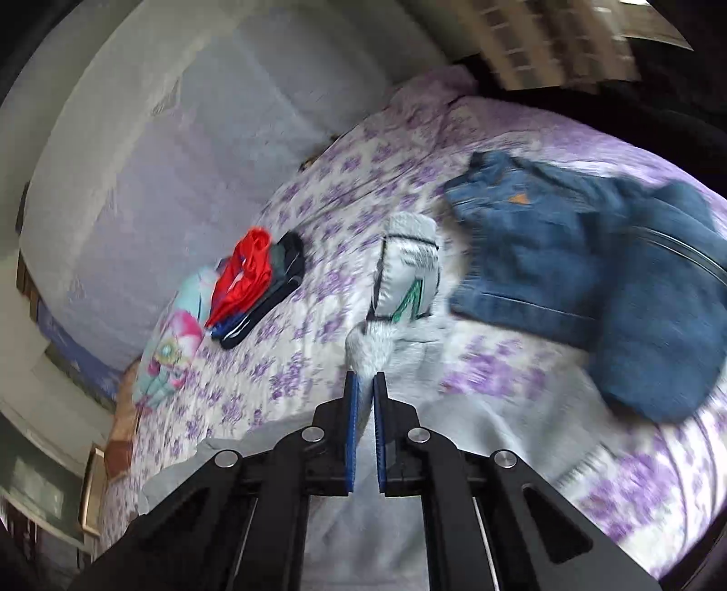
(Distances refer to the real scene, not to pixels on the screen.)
distance the spot at pixel column 203, row 422 to the spot at pixel column 579, row 172 ... 0.75 m.
depth to the spot at pixel column 255, row 246 ... 0.54 m.
the spot at pixel column 353, row 109 depth estimate ... 0.62 m.
viewer distance to the spot at pixel column 203, row 422 ... 0.46 m.
the spot at pixel column 238, row 400 range from camera ... 0.43 m.
distance camera to the spot at pixel column 360, row 505 ... 0.17 m.
lens-to-spot at pixel column 579, row 172 distance ... 0.25 m.
the spot at pixel column 360, row 505 distance from the spot at pixel column 255, row 246 ... 0.52 m.
